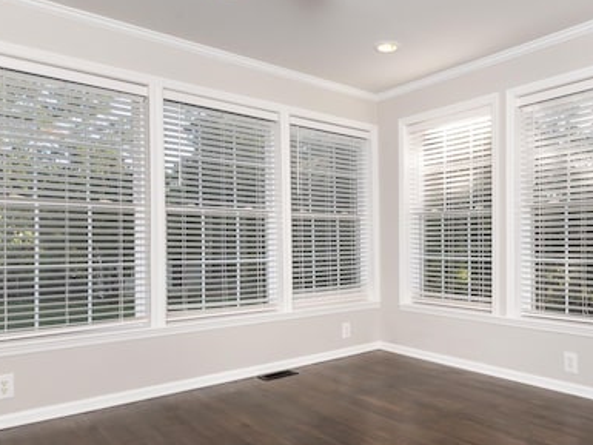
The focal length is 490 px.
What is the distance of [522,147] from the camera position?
3915mm

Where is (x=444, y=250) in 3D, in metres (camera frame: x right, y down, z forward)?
(1.47, 0.27, 4.69)

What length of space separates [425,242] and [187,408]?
271cm

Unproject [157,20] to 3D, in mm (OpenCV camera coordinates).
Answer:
(-968, -1450, 3782)

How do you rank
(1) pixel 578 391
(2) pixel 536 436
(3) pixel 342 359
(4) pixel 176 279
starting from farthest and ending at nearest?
(3) pixel 342 359 → (4) pixel 176 279 → (1) pixel 578 391 → (2) pixel 536 436

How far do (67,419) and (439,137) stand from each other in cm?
385

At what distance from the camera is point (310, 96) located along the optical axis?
193 inches

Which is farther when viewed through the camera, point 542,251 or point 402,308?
point 402,308

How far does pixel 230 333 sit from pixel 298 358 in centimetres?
76

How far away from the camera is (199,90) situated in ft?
13.9

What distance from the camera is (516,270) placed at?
3910 mm

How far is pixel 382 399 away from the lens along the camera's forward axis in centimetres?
356

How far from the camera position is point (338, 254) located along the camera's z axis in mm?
5107

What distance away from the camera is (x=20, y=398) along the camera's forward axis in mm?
3427

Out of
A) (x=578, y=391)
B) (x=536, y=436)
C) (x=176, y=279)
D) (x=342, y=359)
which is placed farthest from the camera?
(x=342, y=359)

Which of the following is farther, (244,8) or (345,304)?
(345,304)

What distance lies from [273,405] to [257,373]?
83 cm

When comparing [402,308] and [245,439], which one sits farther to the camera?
[402,308]

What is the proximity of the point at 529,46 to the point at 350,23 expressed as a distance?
150 cm

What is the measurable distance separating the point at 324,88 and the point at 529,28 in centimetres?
207

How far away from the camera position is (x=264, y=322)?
14.7ft

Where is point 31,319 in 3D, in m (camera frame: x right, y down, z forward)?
(-1.71, 0.64, 3.53)

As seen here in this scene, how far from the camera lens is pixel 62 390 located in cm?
356
